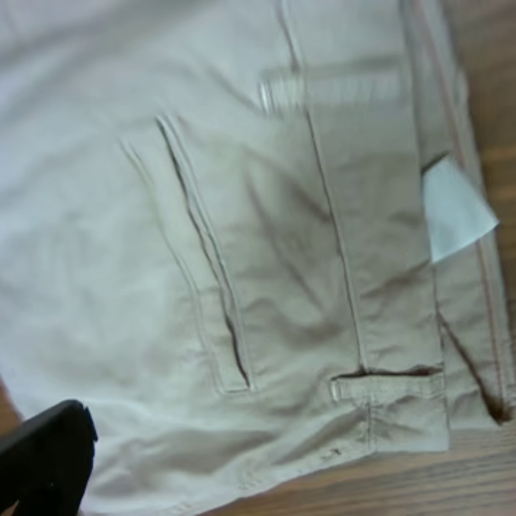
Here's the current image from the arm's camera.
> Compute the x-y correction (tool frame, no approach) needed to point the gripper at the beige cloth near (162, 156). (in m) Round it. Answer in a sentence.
Shift it 0.07 m left and 0.02 m up.
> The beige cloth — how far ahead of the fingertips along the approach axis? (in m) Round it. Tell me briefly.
Around 0.16 m to go.
